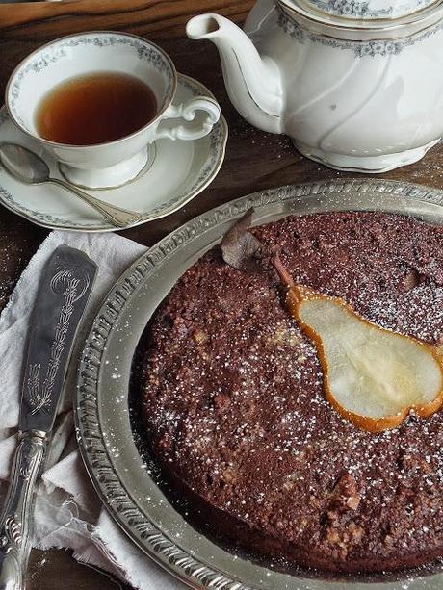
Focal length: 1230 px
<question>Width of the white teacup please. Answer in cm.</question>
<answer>Around 9.3 cm across.</answer>
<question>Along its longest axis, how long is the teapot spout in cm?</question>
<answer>Looks like 7.6 cm.</answer>
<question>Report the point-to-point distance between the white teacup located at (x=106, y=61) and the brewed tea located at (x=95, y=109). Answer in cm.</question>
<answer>3.3 cm</answer>
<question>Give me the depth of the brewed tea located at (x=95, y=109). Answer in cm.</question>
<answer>I'd say 73.6 cm.</answer>
